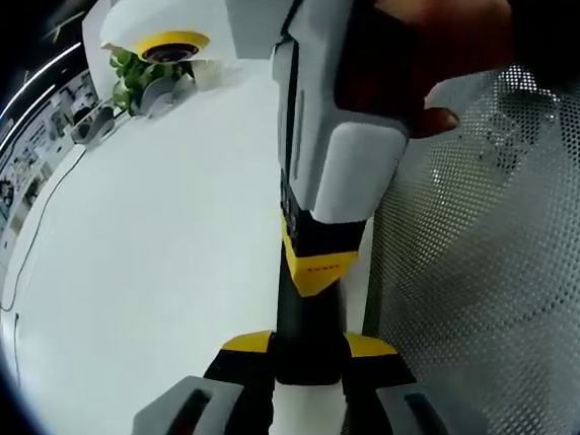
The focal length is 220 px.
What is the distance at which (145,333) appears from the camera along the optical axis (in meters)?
0.124

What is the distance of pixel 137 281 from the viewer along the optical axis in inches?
5.99

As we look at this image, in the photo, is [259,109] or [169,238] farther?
[259,109]

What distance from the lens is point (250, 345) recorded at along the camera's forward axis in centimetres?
8.5

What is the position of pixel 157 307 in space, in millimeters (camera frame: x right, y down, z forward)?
(-108, 70, 137)

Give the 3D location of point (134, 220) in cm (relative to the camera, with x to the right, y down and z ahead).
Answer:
(-17.9, 0.2, 19.7)

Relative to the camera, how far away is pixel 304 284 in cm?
9.9

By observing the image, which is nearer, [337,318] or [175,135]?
[337,318]

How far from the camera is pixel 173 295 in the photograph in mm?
143

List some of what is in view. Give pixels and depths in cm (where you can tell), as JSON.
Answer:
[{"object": "white table", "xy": [158, 249], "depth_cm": 17.1}, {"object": "thin cable", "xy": [37, 230]}, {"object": "slim black remote control", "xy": [305, 315], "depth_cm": 10.4}, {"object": "green plant", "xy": [128, 72]}]

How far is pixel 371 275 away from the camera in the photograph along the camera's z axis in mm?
139

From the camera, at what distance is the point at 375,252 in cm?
14.9

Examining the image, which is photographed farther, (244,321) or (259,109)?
(259,109)

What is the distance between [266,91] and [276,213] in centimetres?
31.6

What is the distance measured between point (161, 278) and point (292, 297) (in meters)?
0.118

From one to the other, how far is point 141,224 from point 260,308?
0.532 ft

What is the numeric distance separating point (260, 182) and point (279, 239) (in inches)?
2.77

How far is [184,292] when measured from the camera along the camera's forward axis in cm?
14.5
